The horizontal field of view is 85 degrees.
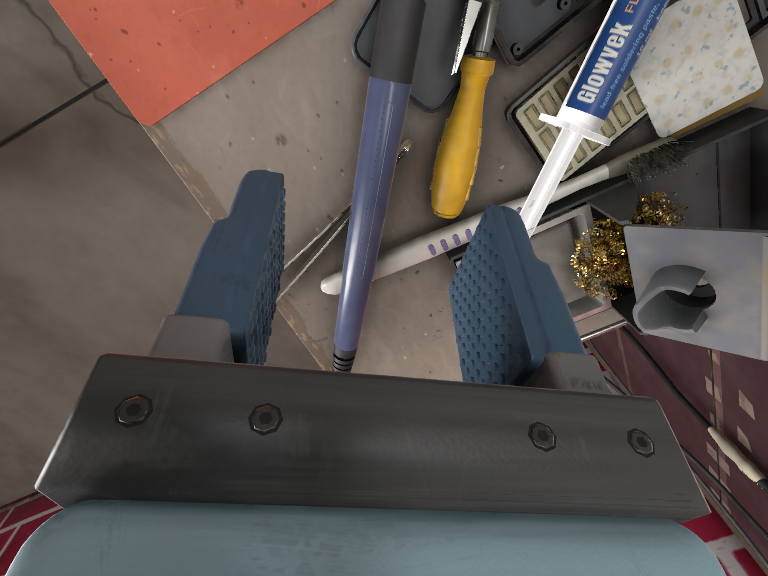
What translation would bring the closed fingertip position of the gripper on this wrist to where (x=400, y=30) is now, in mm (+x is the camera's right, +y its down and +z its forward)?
(7, -70, 9)

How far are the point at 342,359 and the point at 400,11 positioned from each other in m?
0.150

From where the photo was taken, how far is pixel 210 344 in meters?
0.073

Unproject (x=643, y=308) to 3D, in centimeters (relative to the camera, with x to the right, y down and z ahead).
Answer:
(10.0, 0.8, 16.2)

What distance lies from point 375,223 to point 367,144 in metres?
0.032

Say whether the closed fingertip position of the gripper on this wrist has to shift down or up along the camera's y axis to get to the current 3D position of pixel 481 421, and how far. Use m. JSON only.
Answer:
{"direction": "down", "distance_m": 0.037}

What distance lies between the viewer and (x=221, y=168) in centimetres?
17.9

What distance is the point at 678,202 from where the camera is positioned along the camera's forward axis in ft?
0.661

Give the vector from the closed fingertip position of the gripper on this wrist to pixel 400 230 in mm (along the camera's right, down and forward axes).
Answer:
(10, -12, 70)

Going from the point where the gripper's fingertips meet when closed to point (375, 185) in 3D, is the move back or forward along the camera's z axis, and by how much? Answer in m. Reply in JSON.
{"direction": "forward", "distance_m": 0.035}

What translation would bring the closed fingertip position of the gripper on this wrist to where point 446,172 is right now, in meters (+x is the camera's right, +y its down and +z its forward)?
(0.028, -0.032, 0.042)

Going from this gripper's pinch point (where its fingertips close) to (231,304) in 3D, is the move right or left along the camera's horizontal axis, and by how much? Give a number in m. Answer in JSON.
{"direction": "left", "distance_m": 0.027}

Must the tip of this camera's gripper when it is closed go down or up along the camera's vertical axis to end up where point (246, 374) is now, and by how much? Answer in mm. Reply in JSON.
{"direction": "down", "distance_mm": 29}

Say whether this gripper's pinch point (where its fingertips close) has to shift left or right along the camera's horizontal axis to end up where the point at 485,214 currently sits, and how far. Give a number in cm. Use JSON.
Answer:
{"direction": "right", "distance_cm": 3.1}

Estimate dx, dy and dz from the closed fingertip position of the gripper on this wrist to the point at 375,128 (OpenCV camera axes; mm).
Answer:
(-1, -43, 25)

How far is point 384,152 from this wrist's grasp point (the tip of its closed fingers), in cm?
4.6

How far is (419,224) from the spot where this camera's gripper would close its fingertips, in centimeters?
7.3

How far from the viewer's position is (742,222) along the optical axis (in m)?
0.210

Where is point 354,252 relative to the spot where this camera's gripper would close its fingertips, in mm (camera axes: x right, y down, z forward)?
(-11, 0, 50)
